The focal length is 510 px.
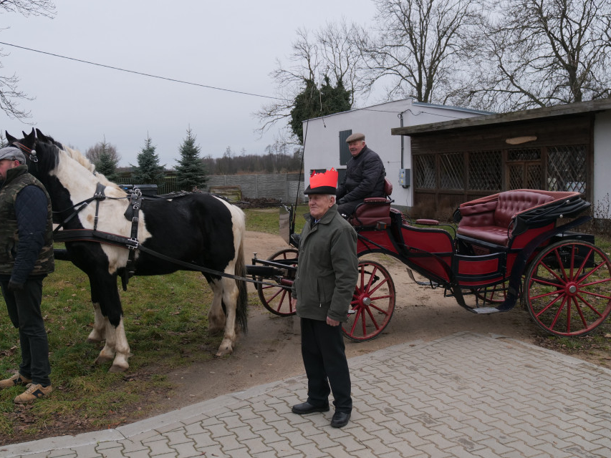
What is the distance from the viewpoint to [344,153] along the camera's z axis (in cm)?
2370

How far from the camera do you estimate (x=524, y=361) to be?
512 centimetres

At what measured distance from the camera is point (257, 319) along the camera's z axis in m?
6.88

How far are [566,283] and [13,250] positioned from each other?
5.80 metres

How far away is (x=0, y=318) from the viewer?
247 inches

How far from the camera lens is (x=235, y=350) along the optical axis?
5.60 metres

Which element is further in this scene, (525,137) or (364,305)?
(525,137)

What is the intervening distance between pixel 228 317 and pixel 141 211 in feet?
4.87

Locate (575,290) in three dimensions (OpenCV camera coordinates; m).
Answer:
(3.13, 0.72, 5.98)

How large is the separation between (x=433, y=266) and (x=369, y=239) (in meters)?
0.83

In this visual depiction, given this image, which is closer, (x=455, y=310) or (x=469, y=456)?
(x=469, y=456)

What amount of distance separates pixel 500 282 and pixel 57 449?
494cm

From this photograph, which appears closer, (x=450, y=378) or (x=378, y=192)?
(x=450, y=378)

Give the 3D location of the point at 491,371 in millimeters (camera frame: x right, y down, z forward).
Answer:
(1747, 1341, 4840)

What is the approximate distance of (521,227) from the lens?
19.0ft

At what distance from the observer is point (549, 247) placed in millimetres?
5806

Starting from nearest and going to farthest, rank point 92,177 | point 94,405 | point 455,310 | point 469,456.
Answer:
point 469,456 < point 94,405 < point 92,177 < point 455,310

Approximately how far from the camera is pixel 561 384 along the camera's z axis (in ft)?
14.9

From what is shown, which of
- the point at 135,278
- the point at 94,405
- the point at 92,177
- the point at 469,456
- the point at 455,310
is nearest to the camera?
the point at 469,456

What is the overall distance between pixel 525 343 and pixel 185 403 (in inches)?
146

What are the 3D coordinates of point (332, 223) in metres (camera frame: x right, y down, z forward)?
(0.19, -0.04, 3.71)

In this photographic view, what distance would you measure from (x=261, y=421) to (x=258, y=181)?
3034 centimetres

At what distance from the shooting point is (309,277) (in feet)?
12.4
